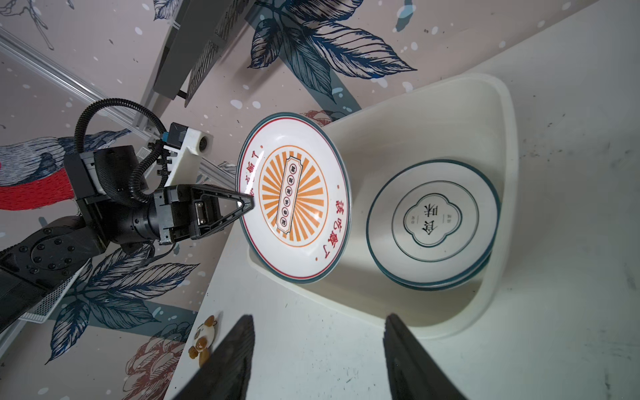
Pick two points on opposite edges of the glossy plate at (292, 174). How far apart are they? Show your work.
Actual size ≈ 17.4 cm
Edges: (282, 113), (306, 282)
Size in the image = √((306 − 282)² + (282 − 113)²) = 171 px
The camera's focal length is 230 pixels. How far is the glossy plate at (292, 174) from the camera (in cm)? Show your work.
Depth = focal length × actual size ÷ size in the image = 230 × 17.4 ÷ 171 = 23.4 cm
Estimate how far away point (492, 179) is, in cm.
29.0
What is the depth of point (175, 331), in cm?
72.4
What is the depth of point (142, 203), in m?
0.305
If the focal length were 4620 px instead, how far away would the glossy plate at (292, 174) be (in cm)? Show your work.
Depth = focal length × actual size ÷ size in the image = 4620 × 17.4 ÷ 171 = 470.1 cm
